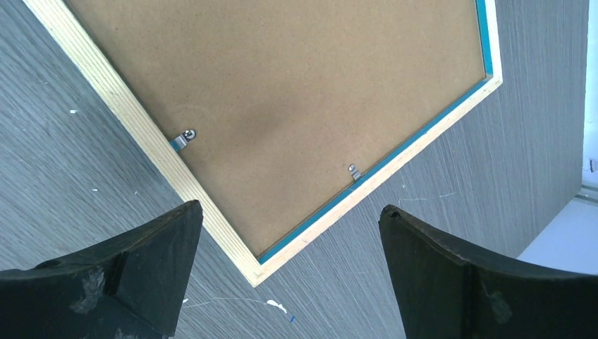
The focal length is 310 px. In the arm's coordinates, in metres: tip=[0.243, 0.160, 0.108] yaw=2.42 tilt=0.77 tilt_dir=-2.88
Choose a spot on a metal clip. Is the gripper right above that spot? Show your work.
Metal clip: at (181, 140)
Spot straight below the gripper: (230, 169)
Error right in the picture ~ -0.033 m
Error up in the picture ~ 0.024 m
Picture right, in the arm's axes = (cos(yaw), sin(yaw)) = (cos(2.42), sin(2.42)) = (-0.751, 0.661)
Picture up, in the arm's axes = (-sin(yaw), cos(yaw)) = (-0.661, -0.751)
Move = error right * picture right + error up * picture up = -0.033 * (-0.751, 0.661) + 0.024 * (-0.661, -0.751) = (0.009, -0.040) m
Target = tip + move = (0.243, 0.160) + (0.009, -0.040) = (0.252, 0.120) m
Distance to move = sqrt(0.009**2 + (-0.040)**2) = 0.041 m
Lined up (within 0.02 m)? 0.041 >= 0.02, so no
